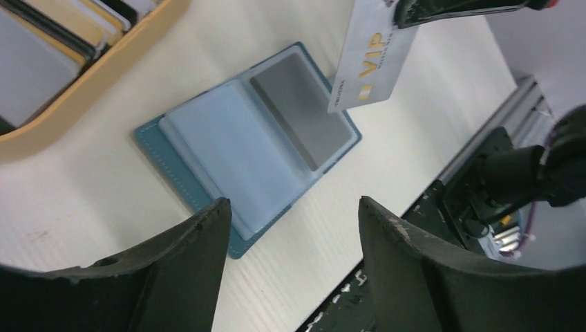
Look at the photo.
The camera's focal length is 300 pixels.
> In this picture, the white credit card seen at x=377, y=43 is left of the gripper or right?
Right
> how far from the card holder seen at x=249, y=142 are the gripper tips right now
7.8 centimeters
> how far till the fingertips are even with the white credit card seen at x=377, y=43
8.0 centimeters
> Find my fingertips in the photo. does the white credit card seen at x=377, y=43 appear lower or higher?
Higher
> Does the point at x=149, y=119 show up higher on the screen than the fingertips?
Yes
